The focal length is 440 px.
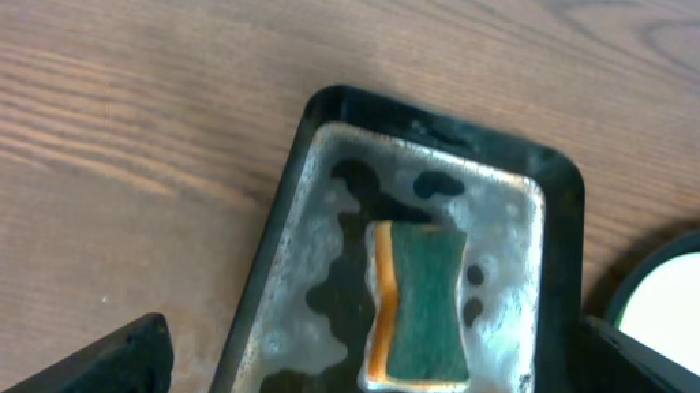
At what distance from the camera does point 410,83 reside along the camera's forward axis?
33.6cm

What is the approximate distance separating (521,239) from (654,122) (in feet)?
0.588

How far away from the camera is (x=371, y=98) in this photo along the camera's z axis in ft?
0.915

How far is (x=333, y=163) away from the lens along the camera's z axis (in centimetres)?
29.8

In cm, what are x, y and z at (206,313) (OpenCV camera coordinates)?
(-8.2, 6.7, 26.0)

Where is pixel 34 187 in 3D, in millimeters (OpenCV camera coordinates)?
(-186, -5, 268)

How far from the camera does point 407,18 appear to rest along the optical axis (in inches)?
14.08

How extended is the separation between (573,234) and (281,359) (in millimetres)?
193

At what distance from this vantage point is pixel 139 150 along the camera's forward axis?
28.6 centimetres

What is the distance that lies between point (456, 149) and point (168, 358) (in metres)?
0.246

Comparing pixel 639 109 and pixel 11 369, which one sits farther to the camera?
pixel 639 109

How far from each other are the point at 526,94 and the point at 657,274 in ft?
0.530

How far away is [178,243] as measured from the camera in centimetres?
27.1

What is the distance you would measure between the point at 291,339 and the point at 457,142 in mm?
165

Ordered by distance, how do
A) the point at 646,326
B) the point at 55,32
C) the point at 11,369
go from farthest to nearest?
1. the point at 55,32
2. the point at 646,326
3. the point at 11,369

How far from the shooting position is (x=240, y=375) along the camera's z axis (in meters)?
0.246

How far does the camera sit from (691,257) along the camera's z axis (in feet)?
0.956

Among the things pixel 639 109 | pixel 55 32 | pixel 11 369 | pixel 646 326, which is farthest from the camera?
pixel 639 109

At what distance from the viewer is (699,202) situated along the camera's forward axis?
0.339 m

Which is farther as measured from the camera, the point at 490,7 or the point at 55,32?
the point at 490,7

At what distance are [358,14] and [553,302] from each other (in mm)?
257

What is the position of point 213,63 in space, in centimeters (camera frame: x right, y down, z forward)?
(-9.7, -9.5, 31.6)

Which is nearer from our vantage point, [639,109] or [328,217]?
[328,217]
